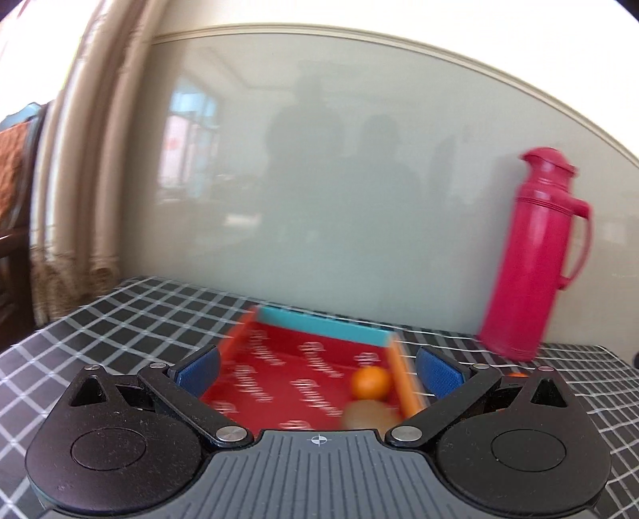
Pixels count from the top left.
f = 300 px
[INFO] point (459,295) depth from viewpoint (centimeters): 53
[INFO] direct distance point (245,33)–point (378,224) (centimeters): 48
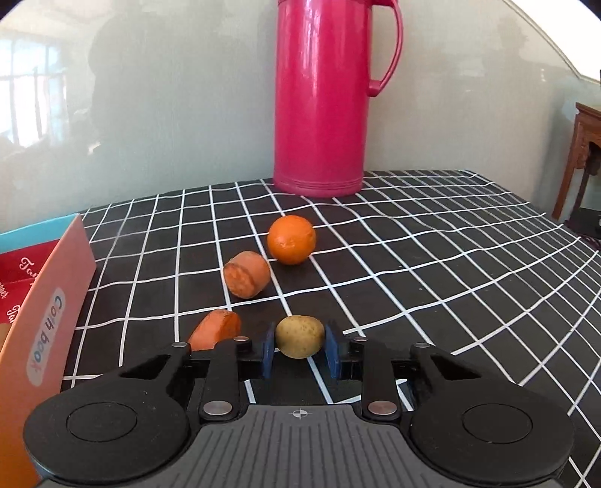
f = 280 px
[INFO] point (72,308) depth from viewpoint (centimeters): 15
[INFO] direct distance point (432,40)–point (93,315) (centimeters): 67
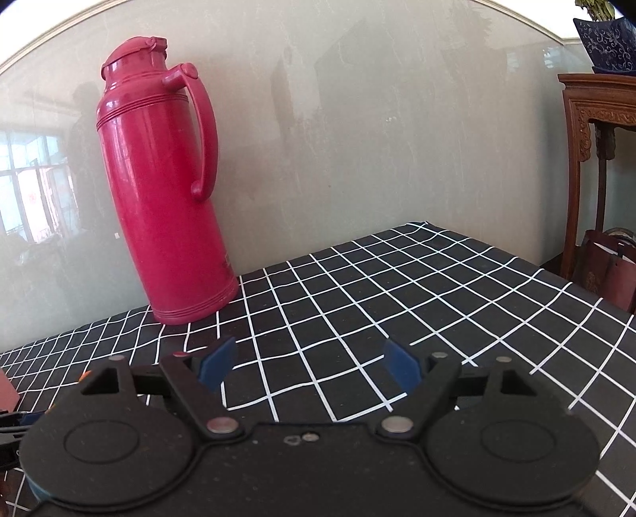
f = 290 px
[INFO] point (340,344) depth from viewpoint (centimeters): 26
[INFO] direct distance point (96,88)–point (315,390) (centimeters): 52
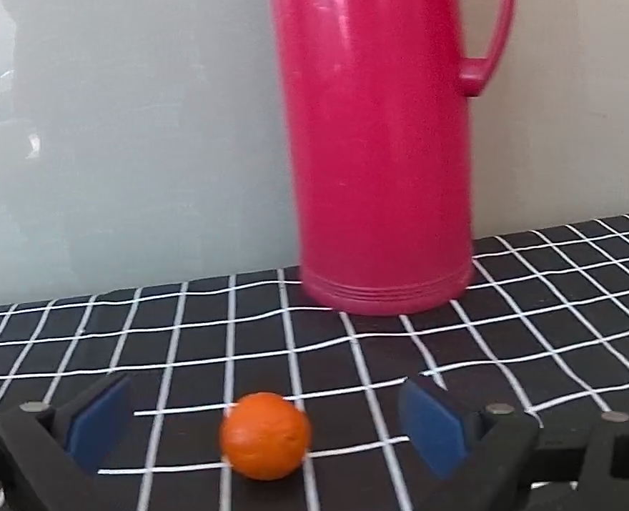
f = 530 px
[INFO] point (479,204) depth from viewpoint (centimeters): 47
[INFO] direct distance point (355,72)–point (17,131) (centimeters): 29
